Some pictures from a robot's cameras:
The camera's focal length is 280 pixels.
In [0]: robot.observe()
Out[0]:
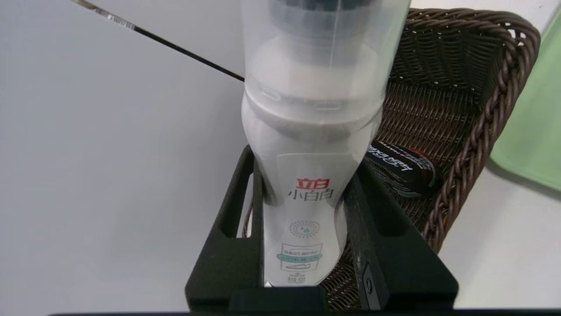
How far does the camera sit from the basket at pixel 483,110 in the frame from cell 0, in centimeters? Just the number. 21.6
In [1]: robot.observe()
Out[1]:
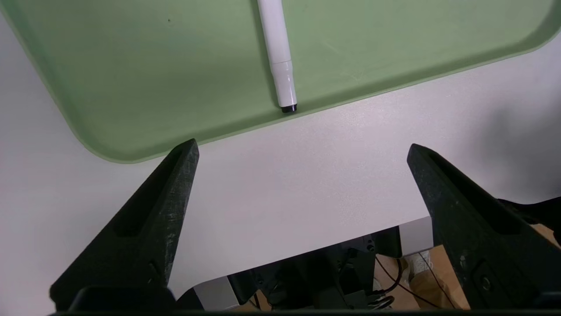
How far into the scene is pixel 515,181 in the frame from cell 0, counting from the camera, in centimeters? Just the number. 25.6
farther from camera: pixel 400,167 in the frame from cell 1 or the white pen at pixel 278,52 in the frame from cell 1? pixel 400,167 in the frame from cell 1
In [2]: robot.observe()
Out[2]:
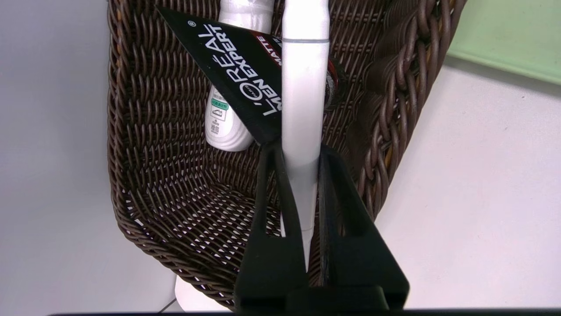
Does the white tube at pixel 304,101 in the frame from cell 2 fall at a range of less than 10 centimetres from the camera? No.
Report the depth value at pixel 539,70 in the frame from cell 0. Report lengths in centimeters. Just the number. 25.6
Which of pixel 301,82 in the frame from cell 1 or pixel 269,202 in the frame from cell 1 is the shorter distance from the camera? pixel 301,82 in the frame from cell 1
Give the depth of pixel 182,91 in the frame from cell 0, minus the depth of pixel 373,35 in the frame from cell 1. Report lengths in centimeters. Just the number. 5.4
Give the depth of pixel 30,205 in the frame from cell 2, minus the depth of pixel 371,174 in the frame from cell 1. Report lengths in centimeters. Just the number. -5.7
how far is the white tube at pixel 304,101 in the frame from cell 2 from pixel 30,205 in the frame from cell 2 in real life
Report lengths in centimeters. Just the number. 20.9
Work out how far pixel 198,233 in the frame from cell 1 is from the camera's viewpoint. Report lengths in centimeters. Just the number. 25.6
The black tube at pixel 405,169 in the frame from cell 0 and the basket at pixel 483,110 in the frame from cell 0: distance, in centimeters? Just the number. 7.2
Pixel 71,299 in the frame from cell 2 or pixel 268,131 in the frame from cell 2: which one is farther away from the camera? pixel 71,299 in the frame from cell 2
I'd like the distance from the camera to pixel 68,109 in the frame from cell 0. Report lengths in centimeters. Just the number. 22.0
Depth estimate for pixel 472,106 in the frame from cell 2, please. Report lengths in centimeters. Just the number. 19.4
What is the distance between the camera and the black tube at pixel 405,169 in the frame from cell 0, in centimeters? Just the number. 23.9
